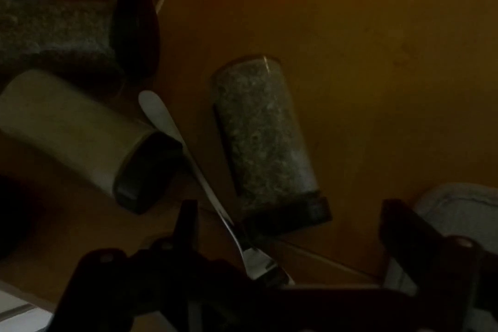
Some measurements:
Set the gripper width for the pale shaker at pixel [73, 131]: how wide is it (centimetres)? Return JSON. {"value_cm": 3.7}
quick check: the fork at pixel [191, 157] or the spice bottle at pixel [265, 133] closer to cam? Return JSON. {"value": "spice bottle"}
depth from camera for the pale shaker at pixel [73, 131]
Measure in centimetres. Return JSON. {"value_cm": 16.7}
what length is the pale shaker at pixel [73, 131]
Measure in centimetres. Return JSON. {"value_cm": 9.3}
